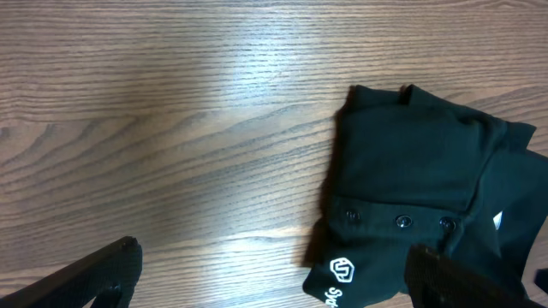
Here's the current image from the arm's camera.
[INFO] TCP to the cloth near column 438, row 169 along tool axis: 0.15 m
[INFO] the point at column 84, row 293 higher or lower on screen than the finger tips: lower
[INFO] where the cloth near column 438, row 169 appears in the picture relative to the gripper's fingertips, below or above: above
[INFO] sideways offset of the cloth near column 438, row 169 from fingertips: 0.15 m right
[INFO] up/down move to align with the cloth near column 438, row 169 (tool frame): 0.05 m down
